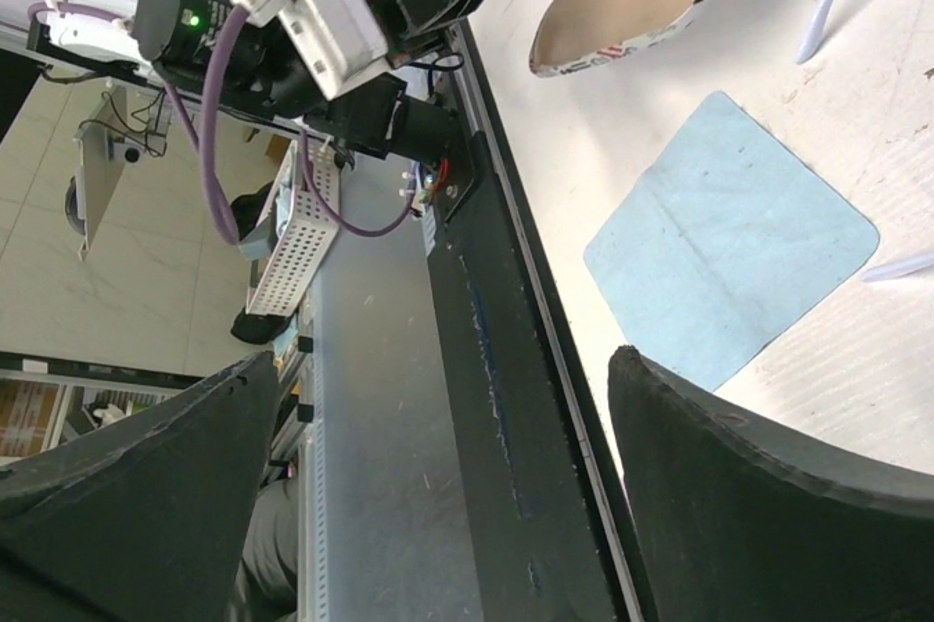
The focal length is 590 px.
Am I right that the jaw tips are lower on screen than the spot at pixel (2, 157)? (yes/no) yes
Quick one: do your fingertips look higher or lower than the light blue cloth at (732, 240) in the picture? lower
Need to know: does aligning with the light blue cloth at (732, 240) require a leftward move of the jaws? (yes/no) no
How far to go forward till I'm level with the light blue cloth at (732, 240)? roughly 13.3 cm
